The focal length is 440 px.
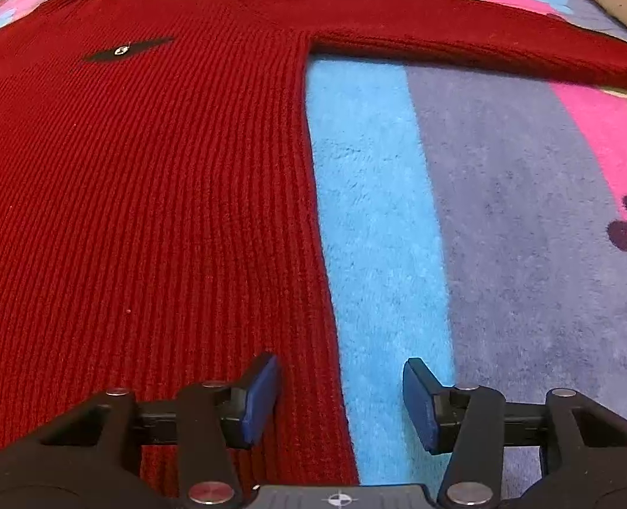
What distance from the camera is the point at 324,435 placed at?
0.14 meters

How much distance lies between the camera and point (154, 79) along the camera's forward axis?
285 mm

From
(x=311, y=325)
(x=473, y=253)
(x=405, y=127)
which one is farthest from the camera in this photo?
(x=405, y=127)

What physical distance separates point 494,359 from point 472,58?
0.24 m

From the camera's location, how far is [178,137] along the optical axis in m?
0.25

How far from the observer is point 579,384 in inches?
6.51

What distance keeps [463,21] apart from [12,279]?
1.267 ft

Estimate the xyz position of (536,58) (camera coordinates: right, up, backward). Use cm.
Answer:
(17.9, 16.2, -29.9)

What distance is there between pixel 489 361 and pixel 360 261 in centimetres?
7.5

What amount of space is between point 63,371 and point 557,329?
22.5 centimetres

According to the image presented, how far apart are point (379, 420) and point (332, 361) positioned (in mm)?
30

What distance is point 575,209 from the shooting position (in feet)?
0.73

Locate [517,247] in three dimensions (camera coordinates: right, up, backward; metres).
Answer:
(0.104, 0.004, -0.209)

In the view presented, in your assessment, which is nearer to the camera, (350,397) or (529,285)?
(350,397)

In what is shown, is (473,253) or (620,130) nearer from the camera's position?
(473,253)

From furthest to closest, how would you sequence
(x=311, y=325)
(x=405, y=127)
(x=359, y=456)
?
(x=405, y=127), (x=311, y=325), (x=359, y=456)

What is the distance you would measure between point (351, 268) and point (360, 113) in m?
0.12

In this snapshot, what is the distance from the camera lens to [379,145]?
251mm

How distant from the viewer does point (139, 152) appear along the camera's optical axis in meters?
0.24

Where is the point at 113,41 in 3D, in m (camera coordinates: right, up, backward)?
(-0.179, 0.188, -0.327)

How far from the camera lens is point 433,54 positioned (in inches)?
11.89

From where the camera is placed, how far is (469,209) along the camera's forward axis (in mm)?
223
